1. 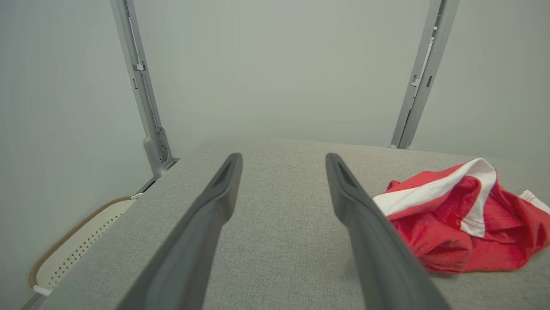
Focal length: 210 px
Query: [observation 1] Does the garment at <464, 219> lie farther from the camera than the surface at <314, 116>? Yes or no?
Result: no
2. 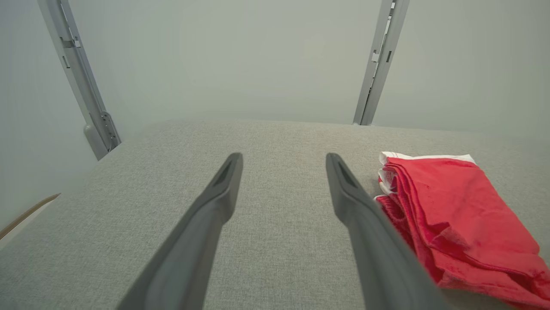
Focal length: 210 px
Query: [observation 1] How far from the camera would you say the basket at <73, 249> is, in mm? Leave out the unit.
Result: 504
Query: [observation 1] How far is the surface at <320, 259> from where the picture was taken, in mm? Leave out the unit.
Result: 251
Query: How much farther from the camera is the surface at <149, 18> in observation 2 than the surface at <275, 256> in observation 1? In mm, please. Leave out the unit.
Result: 371
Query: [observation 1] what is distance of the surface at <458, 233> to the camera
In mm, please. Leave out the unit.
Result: 223
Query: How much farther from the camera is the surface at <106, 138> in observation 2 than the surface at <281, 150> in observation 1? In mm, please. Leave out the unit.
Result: 353
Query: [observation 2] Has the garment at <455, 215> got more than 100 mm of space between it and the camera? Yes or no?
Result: yes
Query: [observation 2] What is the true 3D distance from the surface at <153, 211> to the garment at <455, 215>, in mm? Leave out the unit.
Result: 333
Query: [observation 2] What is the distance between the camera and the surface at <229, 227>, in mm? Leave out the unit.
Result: 240
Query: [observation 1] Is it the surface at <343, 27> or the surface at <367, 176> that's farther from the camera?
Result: surface at <343, 27>
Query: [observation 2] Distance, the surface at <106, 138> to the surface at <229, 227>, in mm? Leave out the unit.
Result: 884
